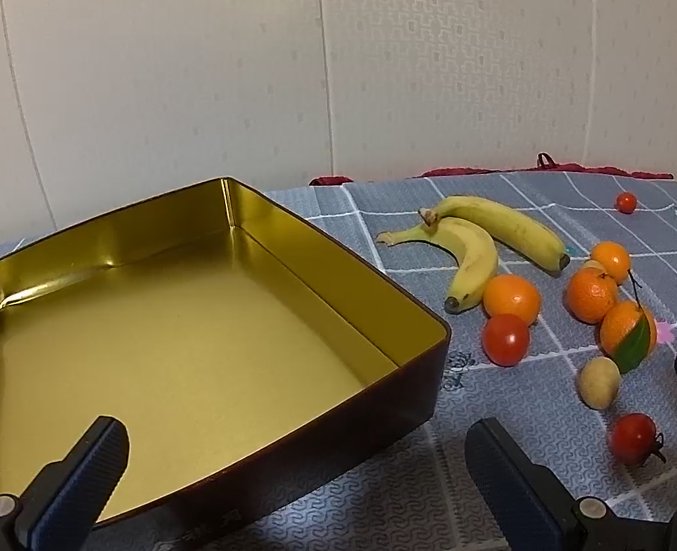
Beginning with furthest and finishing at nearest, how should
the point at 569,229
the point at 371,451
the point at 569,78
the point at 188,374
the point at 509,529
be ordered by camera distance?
1. the point at 569,78
2. the point at 569,229
3. the point at 188,374
4. the point at 371,451
5. the point at 509,529

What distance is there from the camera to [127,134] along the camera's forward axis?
0.42m

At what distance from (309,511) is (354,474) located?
27mm

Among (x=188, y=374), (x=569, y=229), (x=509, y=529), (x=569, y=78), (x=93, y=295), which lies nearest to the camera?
(x=509, y=529)

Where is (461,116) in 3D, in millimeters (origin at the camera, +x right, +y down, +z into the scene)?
(161, -203, 474)

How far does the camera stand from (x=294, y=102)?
1.443 ft

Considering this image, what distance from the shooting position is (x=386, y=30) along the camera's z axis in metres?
0.41

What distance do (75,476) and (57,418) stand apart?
0.17 metres

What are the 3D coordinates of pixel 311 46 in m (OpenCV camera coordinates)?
(-0.024, -0.261, 0.407)

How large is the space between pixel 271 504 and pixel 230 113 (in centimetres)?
41.7

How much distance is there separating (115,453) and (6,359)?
0.24 m

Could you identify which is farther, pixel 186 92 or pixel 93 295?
pixel 186 92

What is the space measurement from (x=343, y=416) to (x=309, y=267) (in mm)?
150

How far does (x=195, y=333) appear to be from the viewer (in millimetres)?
253

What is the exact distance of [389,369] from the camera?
222mm

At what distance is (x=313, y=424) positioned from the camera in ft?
0.43

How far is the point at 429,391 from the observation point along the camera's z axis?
0.18m

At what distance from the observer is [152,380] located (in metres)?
0.22

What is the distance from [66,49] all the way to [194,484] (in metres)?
0.50

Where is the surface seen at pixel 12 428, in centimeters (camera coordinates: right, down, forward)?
(-19.9, 9.3, 17.5)

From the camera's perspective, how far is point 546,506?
0.06 metres

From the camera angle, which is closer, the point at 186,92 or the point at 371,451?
the point at 371,451

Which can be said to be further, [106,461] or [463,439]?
[463,439]
